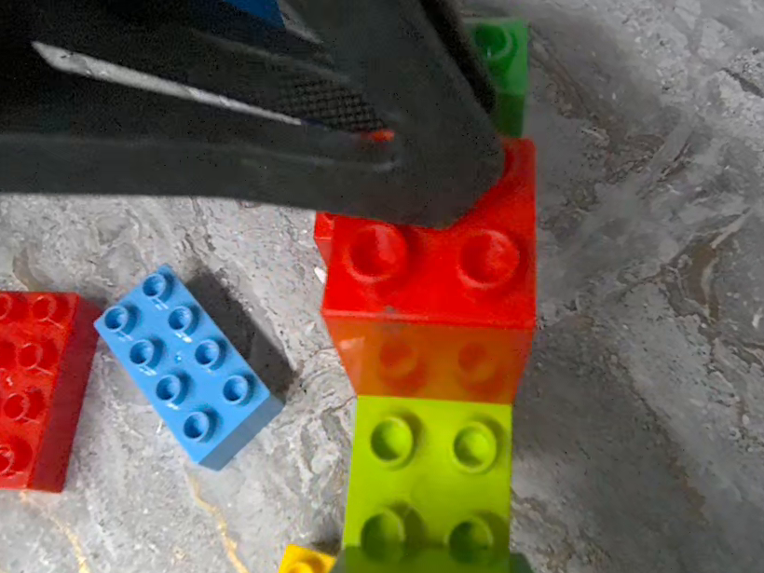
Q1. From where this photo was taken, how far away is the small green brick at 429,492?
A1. 10.7 centimeters, roughly.

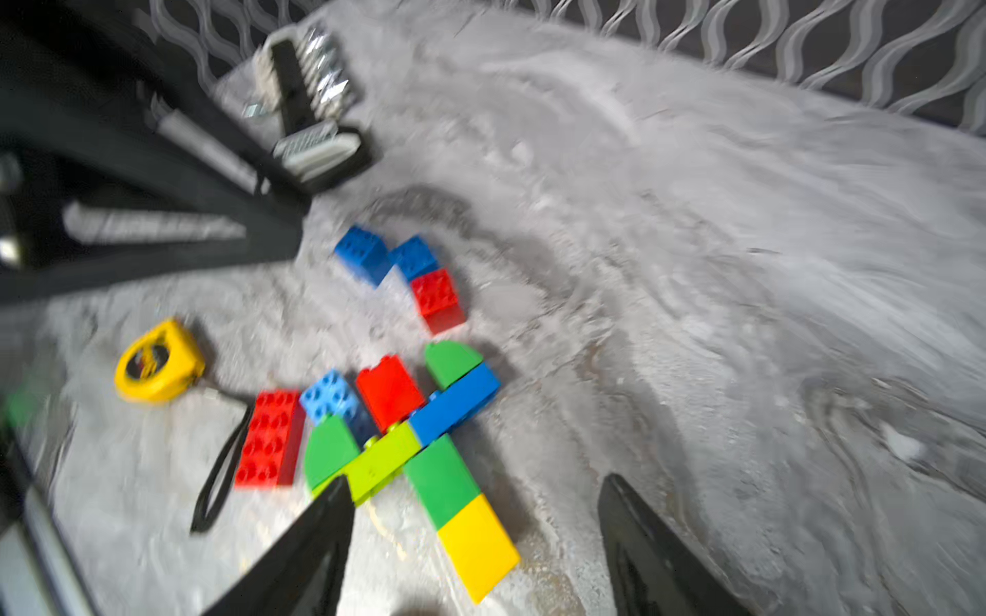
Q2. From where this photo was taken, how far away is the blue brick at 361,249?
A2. 29.3 centimeters, roughly.

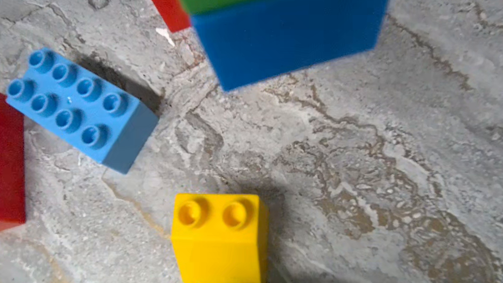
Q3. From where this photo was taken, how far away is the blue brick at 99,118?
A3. 13.8 centimeters, roughly.

